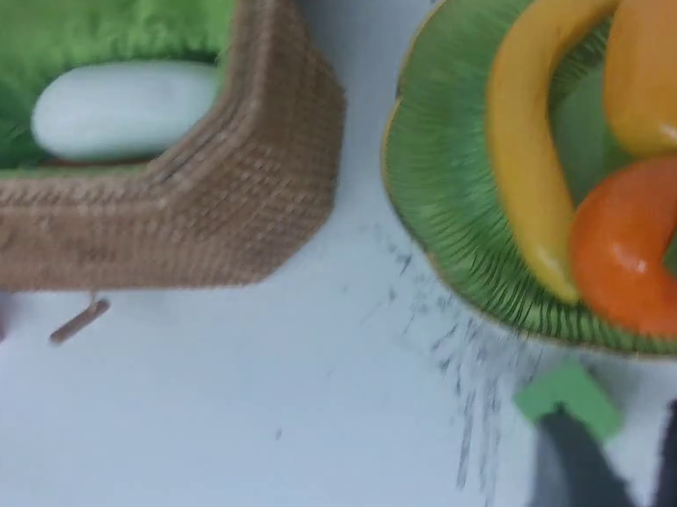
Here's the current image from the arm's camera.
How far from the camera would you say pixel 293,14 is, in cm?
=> Roughly 40 cm
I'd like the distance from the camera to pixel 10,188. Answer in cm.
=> Roughly 38 cm
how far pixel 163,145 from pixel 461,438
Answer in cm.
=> Roughly 22 cm
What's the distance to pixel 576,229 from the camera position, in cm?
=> Roughly 35 cm
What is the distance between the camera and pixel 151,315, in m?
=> Roughly 0.48 m
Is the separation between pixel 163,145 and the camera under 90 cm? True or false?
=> True
